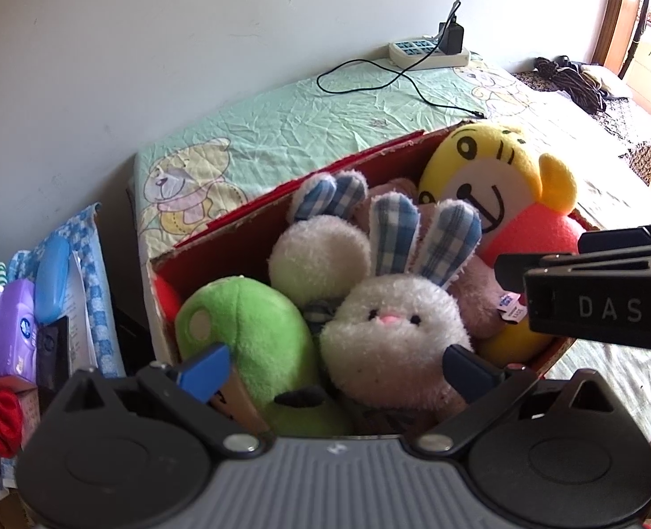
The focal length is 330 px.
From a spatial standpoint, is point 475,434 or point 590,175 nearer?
point 475,434

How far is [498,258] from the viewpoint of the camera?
143 millimetres

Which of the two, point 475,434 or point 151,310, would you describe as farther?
point 151,310

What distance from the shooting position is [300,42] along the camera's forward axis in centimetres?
52.0

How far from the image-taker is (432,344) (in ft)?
0.489

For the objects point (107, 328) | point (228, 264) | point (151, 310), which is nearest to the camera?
point (151, 310)

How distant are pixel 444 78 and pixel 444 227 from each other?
537 mm

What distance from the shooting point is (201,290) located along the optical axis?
0.554 feet

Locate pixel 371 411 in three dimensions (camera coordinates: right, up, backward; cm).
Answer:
(2.4, -7.8, -16.2)

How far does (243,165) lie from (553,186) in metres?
0.393

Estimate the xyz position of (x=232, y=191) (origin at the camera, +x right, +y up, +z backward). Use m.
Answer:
(-0.125, 0.097, -0.422)

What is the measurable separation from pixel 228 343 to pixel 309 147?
0.372 meters

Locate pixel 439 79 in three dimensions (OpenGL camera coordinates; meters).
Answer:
(0.220, 0.364, -0.549)

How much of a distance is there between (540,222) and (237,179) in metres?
0.373

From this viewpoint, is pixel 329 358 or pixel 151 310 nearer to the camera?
pixel 329 358

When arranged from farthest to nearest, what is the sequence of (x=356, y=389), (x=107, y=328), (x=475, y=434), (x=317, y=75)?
(x=317, y=75) > (x=107, y=328) > (x=356, y=389) > (x=475, y=434)

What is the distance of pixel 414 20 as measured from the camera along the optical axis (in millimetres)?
561

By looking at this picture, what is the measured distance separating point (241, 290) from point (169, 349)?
0.058m

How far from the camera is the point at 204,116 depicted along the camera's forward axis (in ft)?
1.798

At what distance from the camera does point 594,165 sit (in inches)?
15.71

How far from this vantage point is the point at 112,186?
1.797 ft

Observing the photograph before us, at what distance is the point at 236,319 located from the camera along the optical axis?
15.2 cm
